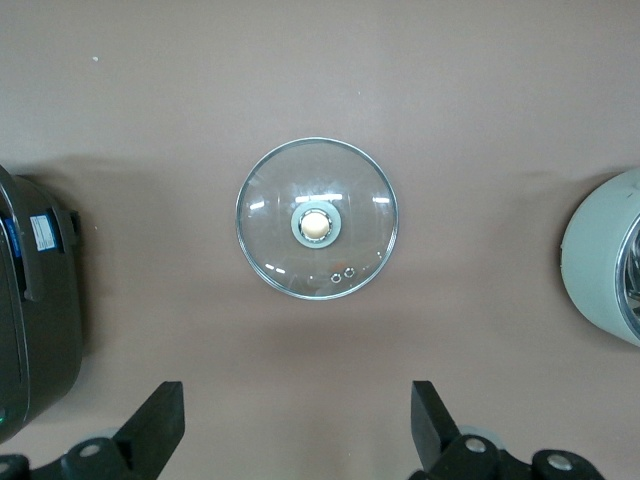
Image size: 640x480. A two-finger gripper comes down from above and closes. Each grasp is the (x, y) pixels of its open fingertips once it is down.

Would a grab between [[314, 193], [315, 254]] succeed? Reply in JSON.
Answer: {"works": true}

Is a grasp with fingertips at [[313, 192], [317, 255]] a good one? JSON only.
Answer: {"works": true}

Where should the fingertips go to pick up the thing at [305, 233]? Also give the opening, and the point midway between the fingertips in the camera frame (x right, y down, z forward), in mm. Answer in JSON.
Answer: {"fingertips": [[289, 207], [343, 238]], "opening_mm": 90, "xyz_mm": [-10, -30, 557]}

